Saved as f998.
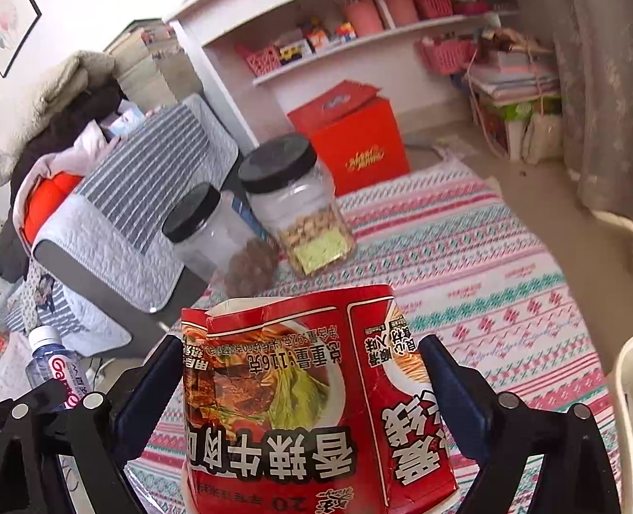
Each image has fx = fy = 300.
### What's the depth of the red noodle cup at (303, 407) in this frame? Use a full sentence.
The depth at the red noodle cup at (303, 407) is 8.3 cm.

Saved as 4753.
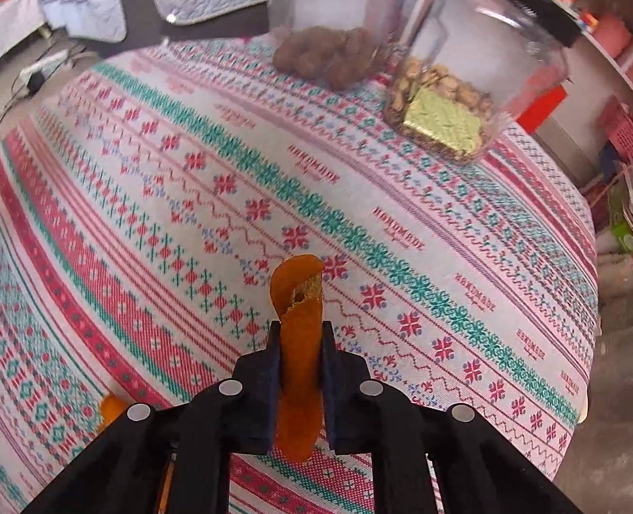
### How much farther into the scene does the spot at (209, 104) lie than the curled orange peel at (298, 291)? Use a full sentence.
The additional distance from the camera to the spot at (209, 104), beyond the curled orange peel at (298, 291), is 9.6 cm.

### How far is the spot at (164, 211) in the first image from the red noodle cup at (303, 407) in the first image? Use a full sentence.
The 3D distance between the spot at (164, 211) in the first image and the red noodle cup at (303, 407) in the first image comes to 70.9 cm.

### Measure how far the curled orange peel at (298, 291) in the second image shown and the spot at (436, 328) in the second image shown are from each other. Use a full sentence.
The straight-line distance between the curled orange peel at (298, 291) in the second image shown and the spot at (436, 328) in the second image shown is 11.5 cm.

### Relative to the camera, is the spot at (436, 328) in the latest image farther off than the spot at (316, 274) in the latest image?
yes

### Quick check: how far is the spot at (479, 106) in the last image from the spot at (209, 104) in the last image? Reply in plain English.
Straight-line distance, the spot at (479, 106) in the last image to the spot at (209, 104) in the last image: 22.2 cm.

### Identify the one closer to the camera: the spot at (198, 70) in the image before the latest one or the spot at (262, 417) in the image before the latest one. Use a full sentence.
Of the spot at (262, 417) in the image before the latest one and the spot at (198, 70) in the image before the latest one, the one nearer the lens is the spot at (262, 417) in the image before the latest one.

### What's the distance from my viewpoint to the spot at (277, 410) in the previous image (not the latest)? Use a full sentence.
Along the camera's viewing axis, the spot at (277, 410) in the previous image (not the latest) is 8.3 cm out.

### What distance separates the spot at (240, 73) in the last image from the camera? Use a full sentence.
The distance between the lens and the spot at (240, 73) in the last image is 24.5 cm.

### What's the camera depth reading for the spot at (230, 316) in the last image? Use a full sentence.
The depth at the spot at (230, 316) in the last image is 16.8 cm.

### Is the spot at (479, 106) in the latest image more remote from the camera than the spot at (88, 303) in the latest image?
yes

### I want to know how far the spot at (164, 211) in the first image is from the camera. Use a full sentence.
The spot at (164, 211) in the first image appears at a camera distance of 66.6 cm.

